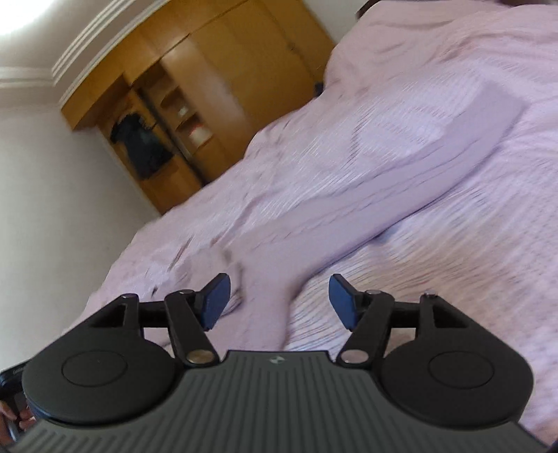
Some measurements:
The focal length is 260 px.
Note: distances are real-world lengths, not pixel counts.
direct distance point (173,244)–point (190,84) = 8.7 feet
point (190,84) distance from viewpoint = 8.6 feet
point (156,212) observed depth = 12.4 feet
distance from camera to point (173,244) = 2.2 feet
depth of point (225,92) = 8.7 feet
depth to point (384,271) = 0.6 feet
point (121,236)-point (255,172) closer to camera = Point (255,172)
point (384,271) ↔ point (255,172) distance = 2.3 feet
